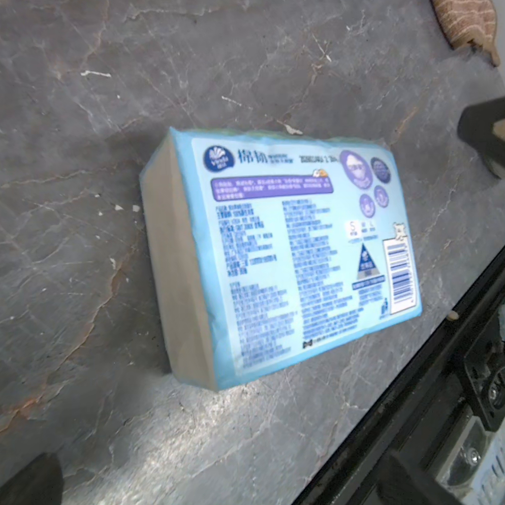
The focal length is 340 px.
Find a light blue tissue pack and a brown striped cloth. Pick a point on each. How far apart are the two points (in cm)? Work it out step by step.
Light blue tissue pack: pixel (292, 277), depth: about 14.5 cm
Brown striped cloth: pixel (475, 8), depth: about 40.7 cm
Gap in the image plane: about 40.3 cm
Depth gap = 40.7 - 14.5 = 26.2 cm
Distance = sqrt(gap in the image plane^2 + depth gap^2) = sqrt(40.3^2 + 26.2^2) = 48.1 cm
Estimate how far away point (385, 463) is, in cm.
9.3
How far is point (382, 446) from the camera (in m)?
0.236
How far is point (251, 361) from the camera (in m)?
0.133
